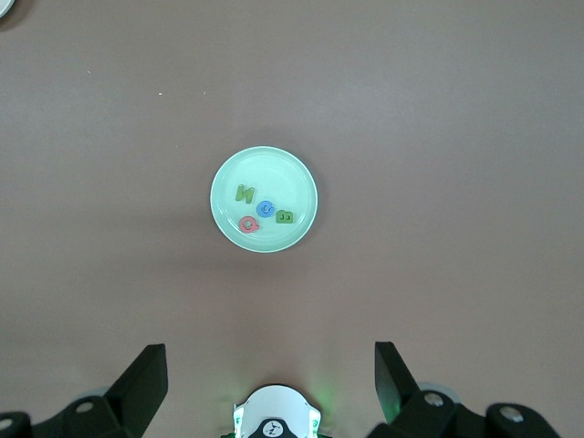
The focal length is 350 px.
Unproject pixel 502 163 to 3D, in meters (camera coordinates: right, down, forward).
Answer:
(0.391, -0.106, 0.657)

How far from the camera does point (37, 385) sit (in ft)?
2.524

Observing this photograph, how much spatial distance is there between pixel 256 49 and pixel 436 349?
0.689 meters

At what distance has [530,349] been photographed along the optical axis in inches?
28.68

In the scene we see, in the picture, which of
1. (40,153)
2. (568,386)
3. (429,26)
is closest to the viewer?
(429,26)

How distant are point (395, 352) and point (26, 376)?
0.932 meters

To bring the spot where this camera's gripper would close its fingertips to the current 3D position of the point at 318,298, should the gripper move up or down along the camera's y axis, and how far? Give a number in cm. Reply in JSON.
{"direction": "down", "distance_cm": 9.9}

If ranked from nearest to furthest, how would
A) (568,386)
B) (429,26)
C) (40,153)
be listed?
(429,26) < (40,153) < (568,386)

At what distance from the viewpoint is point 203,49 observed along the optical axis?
62.9 cm

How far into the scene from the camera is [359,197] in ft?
2.215

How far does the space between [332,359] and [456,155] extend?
1.571 feet

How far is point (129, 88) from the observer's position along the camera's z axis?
64.5 centimetres

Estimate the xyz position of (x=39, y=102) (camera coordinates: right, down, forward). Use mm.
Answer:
(-475, -220, 653)

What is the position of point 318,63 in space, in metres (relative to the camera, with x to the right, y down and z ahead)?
(0.045, -0.281, 0.629)

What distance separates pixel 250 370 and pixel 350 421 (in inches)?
9.81

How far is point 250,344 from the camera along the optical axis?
29.11 inches

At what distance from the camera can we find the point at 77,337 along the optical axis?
74.5cm

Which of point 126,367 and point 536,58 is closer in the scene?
point 536,58

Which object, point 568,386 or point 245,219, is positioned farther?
point 568,386

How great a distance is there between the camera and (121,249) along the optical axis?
2.313 feet

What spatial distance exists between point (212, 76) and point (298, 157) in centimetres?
21.5

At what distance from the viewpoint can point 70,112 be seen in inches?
25.80

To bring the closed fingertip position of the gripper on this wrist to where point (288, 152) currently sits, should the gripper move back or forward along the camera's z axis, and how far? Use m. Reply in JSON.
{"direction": "forward", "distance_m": 0.498}

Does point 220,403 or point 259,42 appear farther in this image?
point 220,403

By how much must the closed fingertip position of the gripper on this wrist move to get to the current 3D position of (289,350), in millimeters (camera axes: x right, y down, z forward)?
(2, 214, 576)

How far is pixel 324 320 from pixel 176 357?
0.325m

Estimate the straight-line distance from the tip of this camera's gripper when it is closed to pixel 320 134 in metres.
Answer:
0.540
